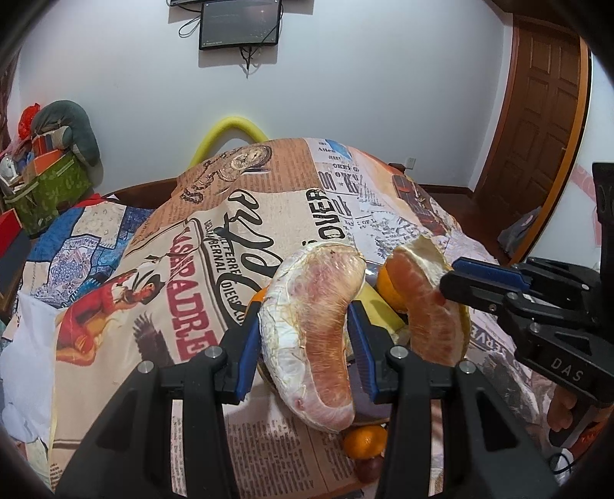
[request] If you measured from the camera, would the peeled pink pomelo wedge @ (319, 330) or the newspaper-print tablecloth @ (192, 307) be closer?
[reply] the peeled pink pomelo wedge
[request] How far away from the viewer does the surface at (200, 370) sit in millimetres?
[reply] 65 millimeters
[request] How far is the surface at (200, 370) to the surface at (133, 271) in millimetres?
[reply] 275 millimeters
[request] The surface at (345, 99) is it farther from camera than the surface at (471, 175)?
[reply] no
